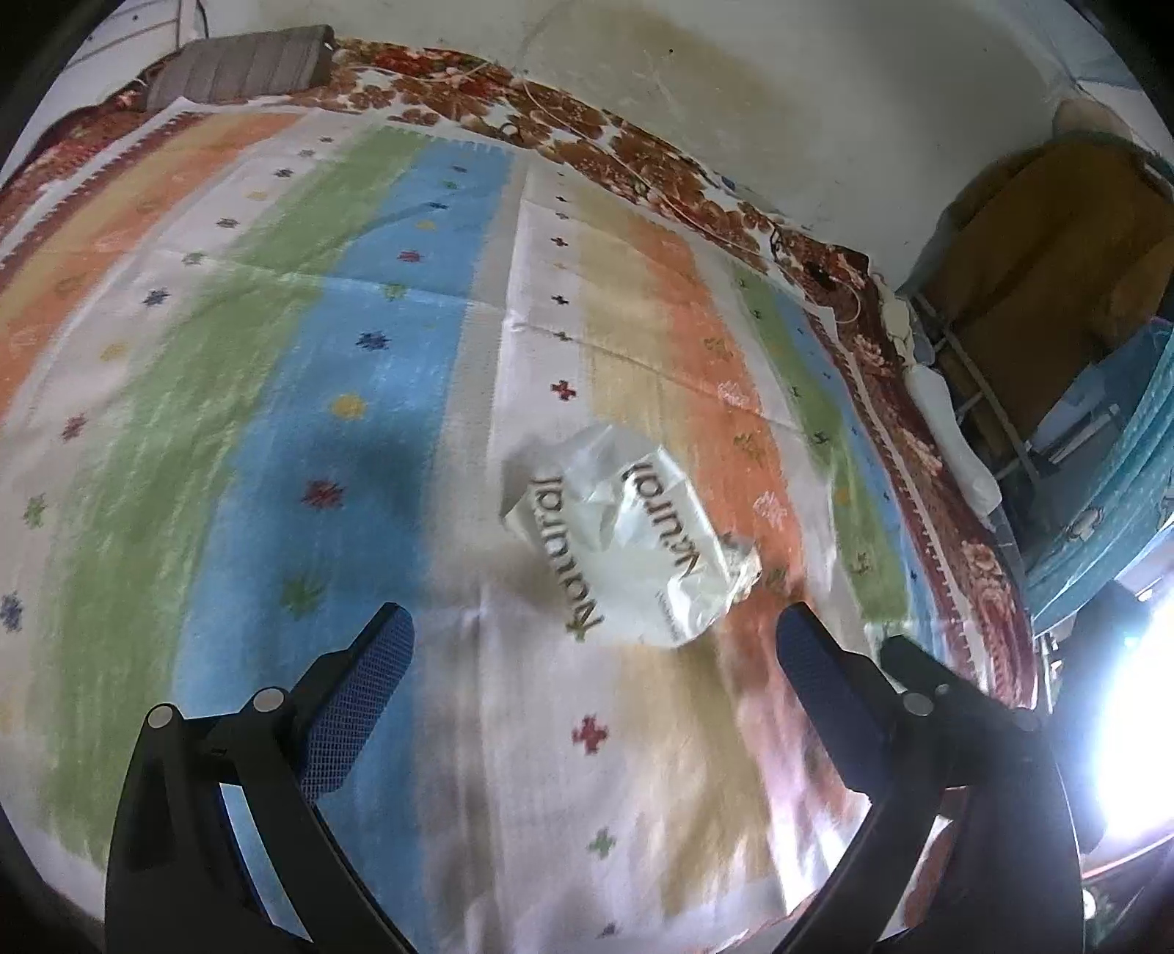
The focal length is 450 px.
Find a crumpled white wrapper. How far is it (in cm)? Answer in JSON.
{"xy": [630, 543], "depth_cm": 22.0}
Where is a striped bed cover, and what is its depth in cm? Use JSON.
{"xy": [293, 410], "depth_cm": 21.7}
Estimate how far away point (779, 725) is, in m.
0.262
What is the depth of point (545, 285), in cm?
38.7
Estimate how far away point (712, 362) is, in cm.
46.0
